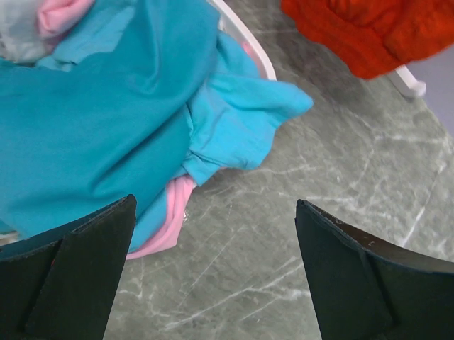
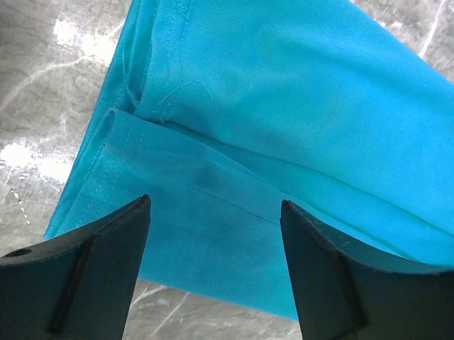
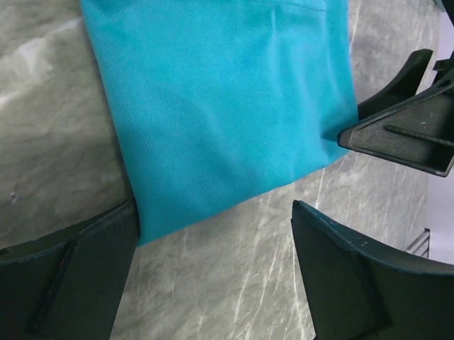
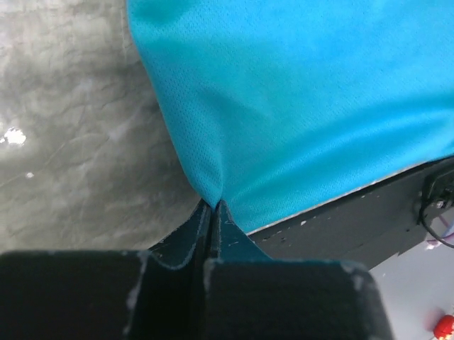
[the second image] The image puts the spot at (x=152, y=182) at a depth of 17.0 centimetres.
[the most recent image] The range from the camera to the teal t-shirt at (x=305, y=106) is 16.9 centimetres.
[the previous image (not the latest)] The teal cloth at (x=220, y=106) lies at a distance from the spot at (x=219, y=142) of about 2.2 centimetres.
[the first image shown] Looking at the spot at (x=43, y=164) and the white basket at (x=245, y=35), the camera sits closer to the spot at (x=43, y=164).
